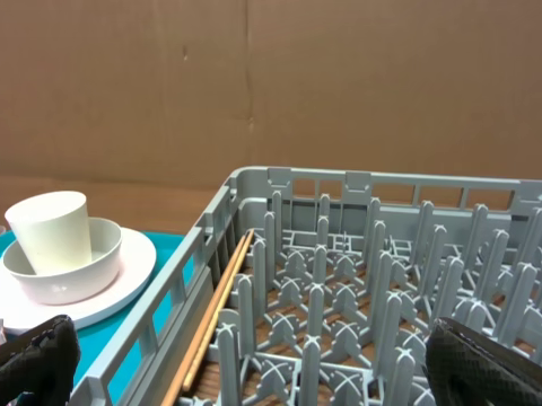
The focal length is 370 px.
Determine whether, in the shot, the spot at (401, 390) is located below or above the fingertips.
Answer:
below
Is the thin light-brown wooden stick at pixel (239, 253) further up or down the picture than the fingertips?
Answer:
up
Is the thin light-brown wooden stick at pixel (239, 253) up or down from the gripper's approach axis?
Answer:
down
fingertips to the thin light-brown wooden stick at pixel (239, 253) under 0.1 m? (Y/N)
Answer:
N
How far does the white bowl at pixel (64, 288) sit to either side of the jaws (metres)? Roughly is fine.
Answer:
0.18 m to the left
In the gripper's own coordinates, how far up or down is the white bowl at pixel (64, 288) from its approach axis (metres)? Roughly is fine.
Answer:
0.15 m down
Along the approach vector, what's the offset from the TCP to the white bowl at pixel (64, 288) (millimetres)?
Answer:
215 mm
